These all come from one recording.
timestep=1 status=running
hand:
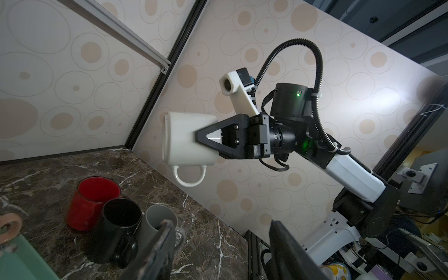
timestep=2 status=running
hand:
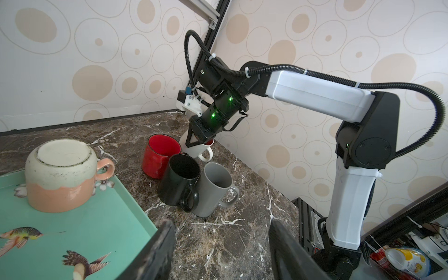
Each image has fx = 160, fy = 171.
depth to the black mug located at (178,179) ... 349 mm
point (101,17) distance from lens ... 383 mm
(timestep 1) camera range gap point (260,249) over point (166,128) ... 461 mm
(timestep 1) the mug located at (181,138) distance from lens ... 218 mm
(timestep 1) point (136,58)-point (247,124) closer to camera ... Point (247,124)
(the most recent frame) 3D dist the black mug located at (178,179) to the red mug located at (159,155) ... 80 mm
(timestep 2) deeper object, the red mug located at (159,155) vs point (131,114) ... Point (131,114)
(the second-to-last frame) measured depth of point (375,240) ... 645 mm
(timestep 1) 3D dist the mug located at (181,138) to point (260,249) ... 673 mm
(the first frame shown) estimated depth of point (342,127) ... 674 mm
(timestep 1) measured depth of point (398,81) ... 632 mm
